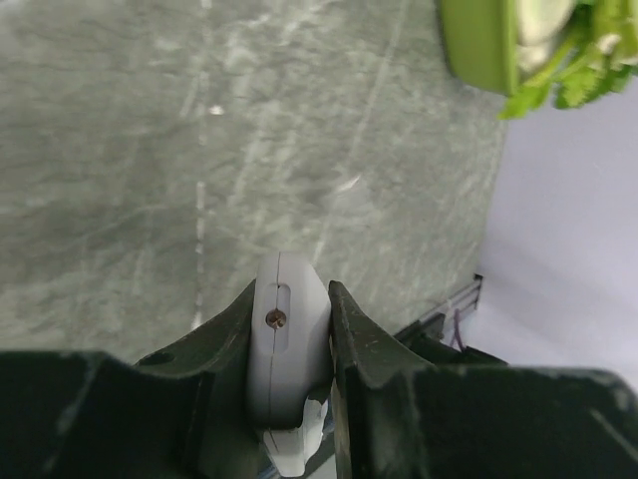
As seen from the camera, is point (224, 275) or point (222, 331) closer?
point (222, 331)

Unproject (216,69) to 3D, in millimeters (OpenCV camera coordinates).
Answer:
(-58, -99, 222)

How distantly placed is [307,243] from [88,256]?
6.70 inches

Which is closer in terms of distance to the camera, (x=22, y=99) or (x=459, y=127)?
(x=22, y=99)

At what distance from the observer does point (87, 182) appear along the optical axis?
0.185 meters

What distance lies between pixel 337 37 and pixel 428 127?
184 millimetres

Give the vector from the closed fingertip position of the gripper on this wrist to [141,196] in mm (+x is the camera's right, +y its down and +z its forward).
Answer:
(-89, -42, 59)

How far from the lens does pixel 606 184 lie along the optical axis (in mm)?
614

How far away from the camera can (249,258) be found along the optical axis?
281 millimetres

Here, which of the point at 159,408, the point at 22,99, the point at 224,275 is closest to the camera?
the point at 159,408

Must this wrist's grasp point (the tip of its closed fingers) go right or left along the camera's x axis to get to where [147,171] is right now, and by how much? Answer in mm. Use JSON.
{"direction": "left", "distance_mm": 85}

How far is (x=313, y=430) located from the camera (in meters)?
0.118

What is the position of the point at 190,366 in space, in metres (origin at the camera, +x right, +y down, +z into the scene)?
(-0.022, 0.022, 0.068)

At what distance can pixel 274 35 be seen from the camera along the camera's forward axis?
24.6 cm

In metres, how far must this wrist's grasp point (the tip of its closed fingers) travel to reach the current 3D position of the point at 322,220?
0.189

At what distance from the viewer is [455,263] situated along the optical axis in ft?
2.065

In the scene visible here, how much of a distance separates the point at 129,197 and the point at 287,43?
0.143 metres

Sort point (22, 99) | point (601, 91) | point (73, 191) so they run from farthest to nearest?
point (601, 91) → point (73, 191) → point (22, 99)

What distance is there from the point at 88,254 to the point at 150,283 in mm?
40

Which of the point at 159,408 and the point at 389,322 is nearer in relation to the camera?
the point at 159,408

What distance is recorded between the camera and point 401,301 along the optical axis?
50.7 cm

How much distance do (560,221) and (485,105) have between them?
0.855 ft

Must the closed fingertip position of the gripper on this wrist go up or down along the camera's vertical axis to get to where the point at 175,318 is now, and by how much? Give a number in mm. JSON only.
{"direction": "down", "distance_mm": 31}

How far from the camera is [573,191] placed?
2.110 ft

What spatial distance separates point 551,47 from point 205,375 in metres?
0.461

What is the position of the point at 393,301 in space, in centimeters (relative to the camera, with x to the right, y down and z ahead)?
(9.4, 7.5, 48.9)

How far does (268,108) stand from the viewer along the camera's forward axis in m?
0.258
